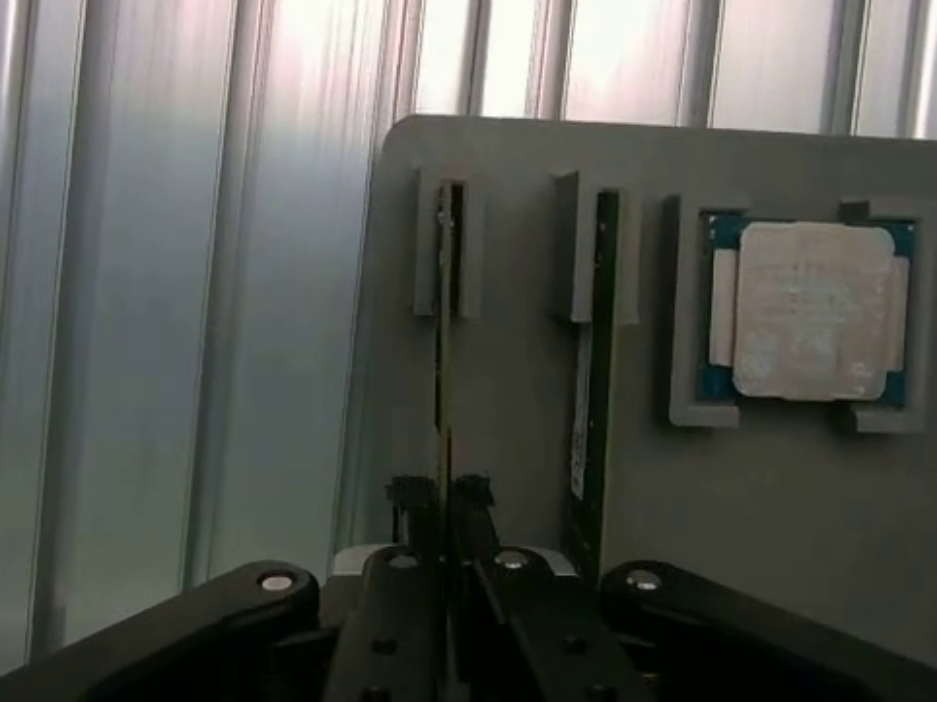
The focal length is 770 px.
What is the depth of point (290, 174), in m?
0.201
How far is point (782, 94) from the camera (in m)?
0.204
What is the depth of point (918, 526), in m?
0.197
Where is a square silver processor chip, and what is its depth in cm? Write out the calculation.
Position in the image: (809, 312)
Opposite edges: (810, 402), (820, 223)
Apparent size = √((820 − 810)² + (402 − 223)²) = 179 px
Actual size ≈ 4.3 cm
Distance from the camera = focal length × actual size / apparent size = 770 × 4.3 / 179 = 18.5 cm
